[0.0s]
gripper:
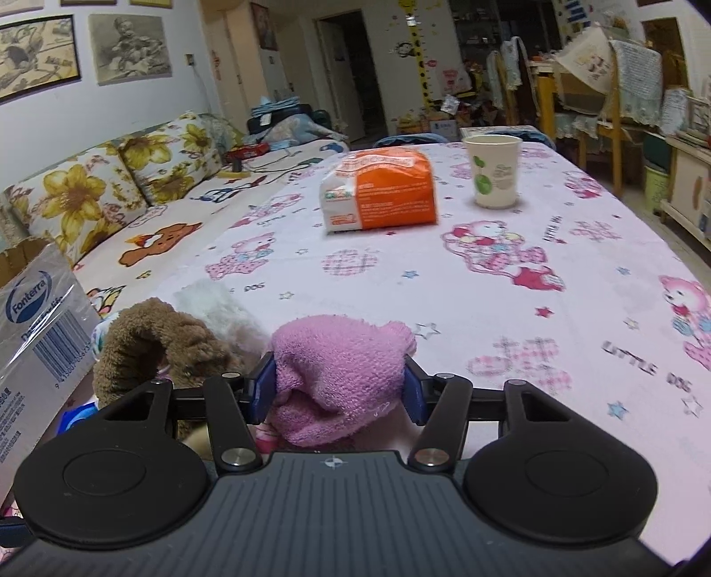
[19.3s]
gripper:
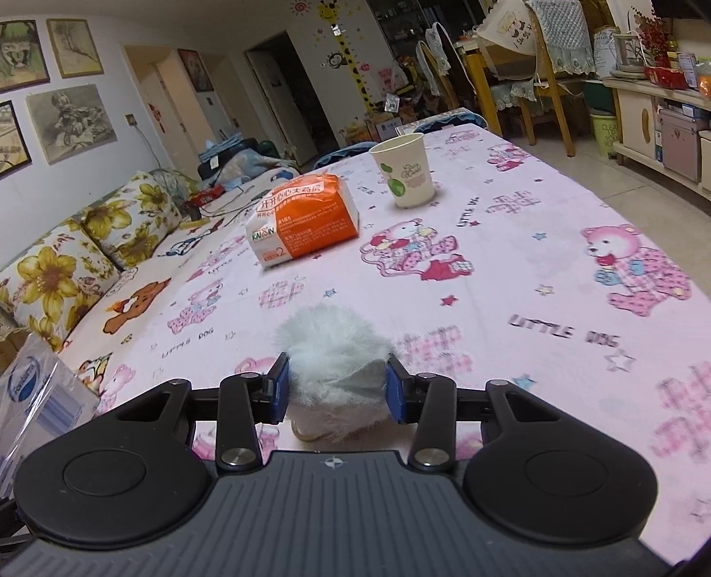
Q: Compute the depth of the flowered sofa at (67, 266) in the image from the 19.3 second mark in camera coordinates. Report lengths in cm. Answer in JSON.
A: {"answer_cm": 77.1}
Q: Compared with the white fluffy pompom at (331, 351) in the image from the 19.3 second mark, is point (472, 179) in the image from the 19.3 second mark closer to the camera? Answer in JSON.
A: {"answer": false}
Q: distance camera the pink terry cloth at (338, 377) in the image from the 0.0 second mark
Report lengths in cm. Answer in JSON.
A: {"answer_cm": 10.8}
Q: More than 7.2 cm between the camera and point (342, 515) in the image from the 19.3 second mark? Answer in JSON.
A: {"answer": false}
